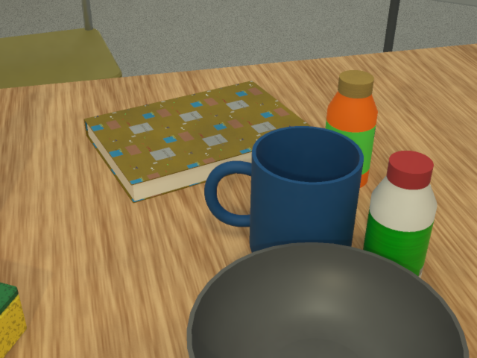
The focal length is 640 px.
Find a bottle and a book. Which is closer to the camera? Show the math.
Bottle: at (402, 212), depth ~ 44.0 cm
Book: at (185, 136), depth ~ 63.4 cm
Depths: 44.0 < 63.4
Answer: bottle
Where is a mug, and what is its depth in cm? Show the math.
Pixel: (291, 200)
Edge pixels: (204, 193), (360, 184)
Size in pixels = sqrt((360 - 204)**2 + (193 - 184)**2) = 156 px
True size ~ 12.0 cm
Depth = focal length * true size / size in pixels = 640 * 12.0 / 156 = 49.2 cm
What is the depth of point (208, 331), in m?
0.412
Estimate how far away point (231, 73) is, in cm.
80.6
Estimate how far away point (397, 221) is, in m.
0.443
